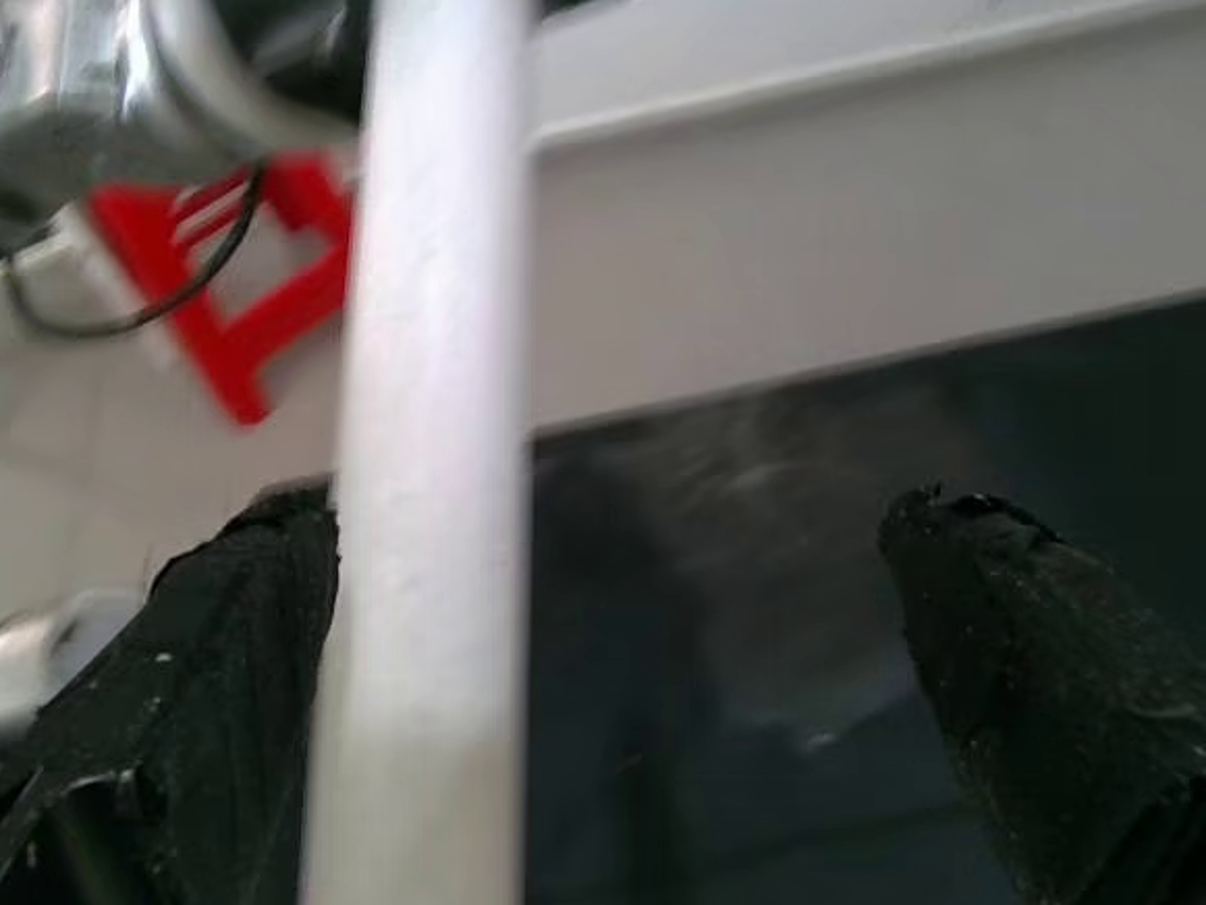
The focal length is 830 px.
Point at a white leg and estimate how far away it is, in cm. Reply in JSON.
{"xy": [414, 835], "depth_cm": 10.8}
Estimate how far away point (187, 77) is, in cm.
18.1
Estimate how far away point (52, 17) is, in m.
0.204
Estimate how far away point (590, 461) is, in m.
0.317
